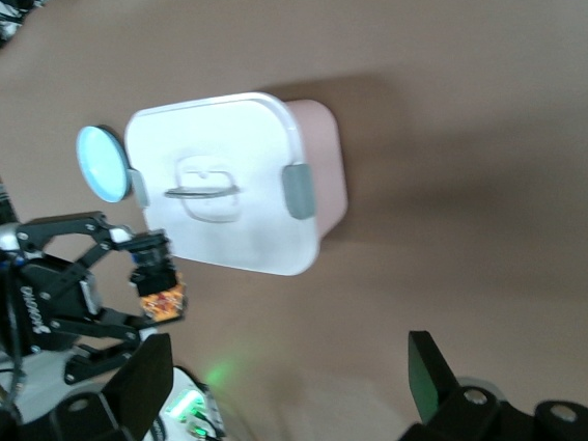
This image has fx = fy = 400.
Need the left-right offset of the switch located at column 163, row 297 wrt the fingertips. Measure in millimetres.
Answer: Approximately 117mm to the left.
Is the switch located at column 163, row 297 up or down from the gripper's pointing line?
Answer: You'd move down.
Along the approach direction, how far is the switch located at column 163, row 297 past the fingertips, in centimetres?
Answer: About 17cm along the axis.
